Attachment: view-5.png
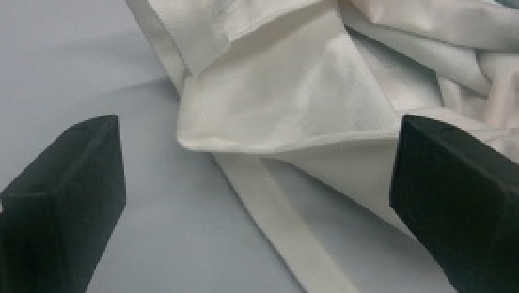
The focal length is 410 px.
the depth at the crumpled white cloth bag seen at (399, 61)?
311 millimetres
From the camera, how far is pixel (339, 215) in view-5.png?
227 millimetres
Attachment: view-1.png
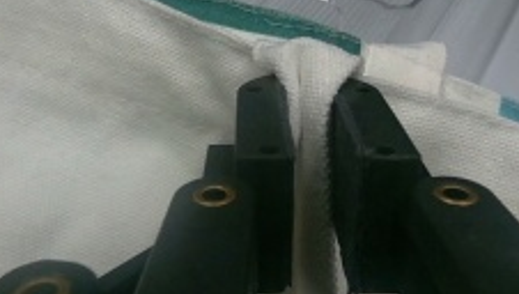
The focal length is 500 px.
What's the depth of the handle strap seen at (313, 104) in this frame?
101 millimetres
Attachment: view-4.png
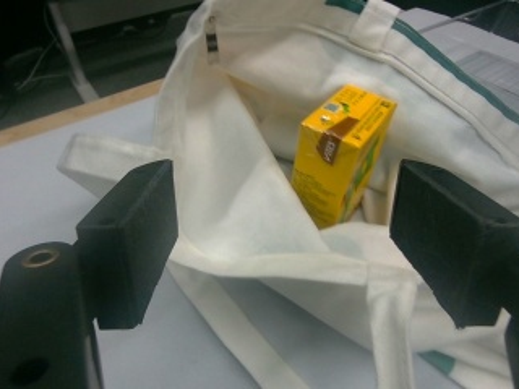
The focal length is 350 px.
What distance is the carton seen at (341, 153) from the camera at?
215 millimetres
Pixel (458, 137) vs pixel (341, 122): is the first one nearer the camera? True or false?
false
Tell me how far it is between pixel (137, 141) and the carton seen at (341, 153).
239 millimetres
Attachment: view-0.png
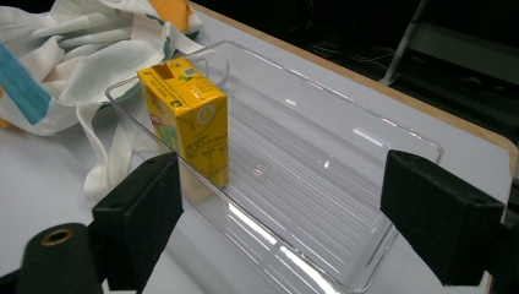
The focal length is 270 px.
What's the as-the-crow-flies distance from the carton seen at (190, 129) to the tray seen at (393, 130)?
192 millimetres
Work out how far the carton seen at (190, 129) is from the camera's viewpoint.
185 millimetres
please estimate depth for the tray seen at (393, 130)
257 millimetres
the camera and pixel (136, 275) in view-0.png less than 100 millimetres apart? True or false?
true
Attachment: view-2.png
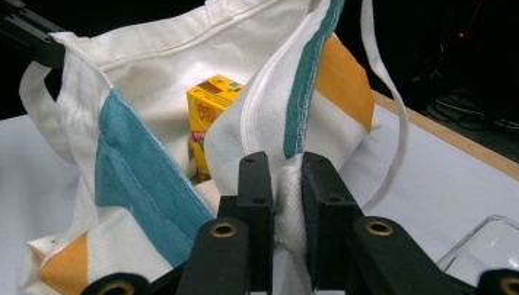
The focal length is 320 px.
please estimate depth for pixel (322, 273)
79 millimetres
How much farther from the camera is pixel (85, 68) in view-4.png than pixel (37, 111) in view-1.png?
1635 millimetres
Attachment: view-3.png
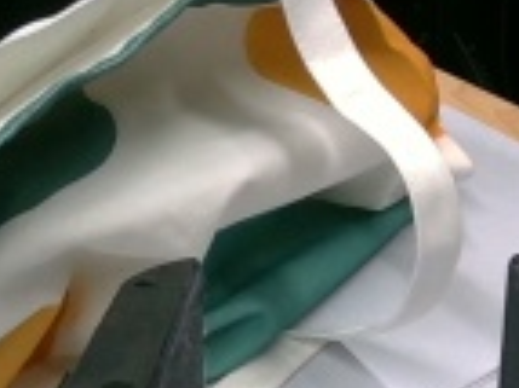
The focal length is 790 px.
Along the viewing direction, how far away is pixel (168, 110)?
302 millimetres
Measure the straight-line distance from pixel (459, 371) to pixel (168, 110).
170 millimetres
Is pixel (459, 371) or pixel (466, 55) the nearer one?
pixel (459, 371)
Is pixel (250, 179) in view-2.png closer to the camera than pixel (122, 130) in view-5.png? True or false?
true
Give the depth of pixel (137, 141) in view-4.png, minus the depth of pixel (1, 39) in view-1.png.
242 millimetres
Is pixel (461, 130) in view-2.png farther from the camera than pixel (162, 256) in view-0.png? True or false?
true
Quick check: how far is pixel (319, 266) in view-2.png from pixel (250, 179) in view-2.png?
29 millimetres
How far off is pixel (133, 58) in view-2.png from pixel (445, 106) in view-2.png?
1878 millimetres
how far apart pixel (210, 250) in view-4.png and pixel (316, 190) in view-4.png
86 millimetres
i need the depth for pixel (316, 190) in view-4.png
244 millimetres
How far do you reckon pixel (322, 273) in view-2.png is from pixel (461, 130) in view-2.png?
1819 millimetres
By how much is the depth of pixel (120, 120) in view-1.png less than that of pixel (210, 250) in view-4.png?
126 millimetres
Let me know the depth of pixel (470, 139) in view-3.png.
510 millimetres
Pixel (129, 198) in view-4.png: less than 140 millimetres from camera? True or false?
true
